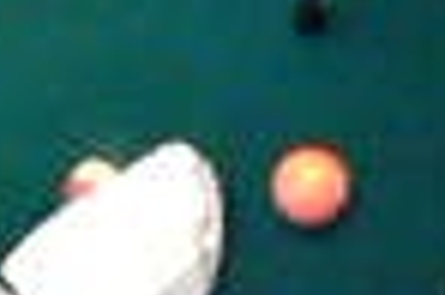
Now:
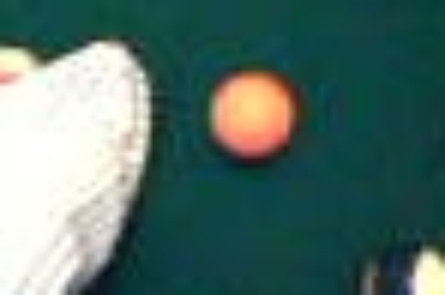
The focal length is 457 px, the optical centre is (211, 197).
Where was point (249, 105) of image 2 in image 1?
[306, 177]
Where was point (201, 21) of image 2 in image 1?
[253, 111]
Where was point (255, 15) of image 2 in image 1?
[301, 97]
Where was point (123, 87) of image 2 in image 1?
[192, 181]
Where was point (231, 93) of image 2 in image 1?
[288, 169]
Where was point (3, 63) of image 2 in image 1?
[84, 176]
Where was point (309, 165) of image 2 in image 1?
[371, 223]
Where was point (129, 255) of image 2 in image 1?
out of view
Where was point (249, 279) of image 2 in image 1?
out of view
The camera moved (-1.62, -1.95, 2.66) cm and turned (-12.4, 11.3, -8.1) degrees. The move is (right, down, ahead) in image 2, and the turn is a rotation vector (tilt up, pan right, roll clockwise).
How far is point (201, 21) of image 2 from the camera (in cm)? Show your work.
Match in image 1: (253, 111)
Lens distortion: too large to triangulate
Depth ≈ 39.1 cm
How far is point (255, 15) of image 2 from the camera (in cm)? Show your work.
Match in image 1: (301, 97)
Lens distortion: too large to triangulate
Depth ≈ 38.8 cm
